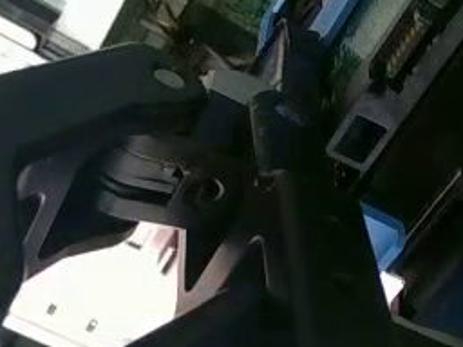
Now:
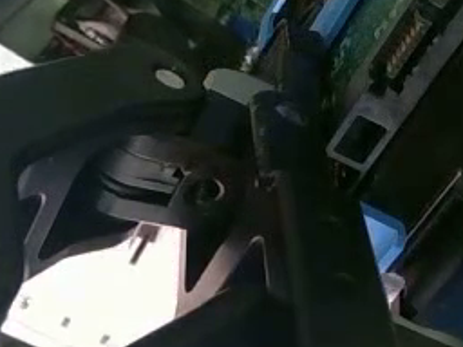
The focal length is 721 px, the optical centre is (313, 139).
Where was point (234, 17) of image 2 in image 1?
hidden
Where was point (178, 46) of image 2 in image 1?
hidden
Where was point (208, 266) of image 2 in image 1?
on the gripper
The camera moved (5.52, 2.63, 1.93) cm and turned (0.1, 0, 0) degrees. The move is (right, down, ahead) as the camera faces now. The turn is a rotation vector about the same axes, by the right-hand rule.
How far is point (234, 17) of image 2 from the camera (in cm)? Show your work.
Match in image 1: hidden, so can't triangulate
Depth by eye ≈ 48.0 cm
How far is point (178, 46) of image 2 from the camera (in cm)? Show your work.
Match in image 1: hidden, so can't triangulate
Depth by eye ≈ 38.6 cm
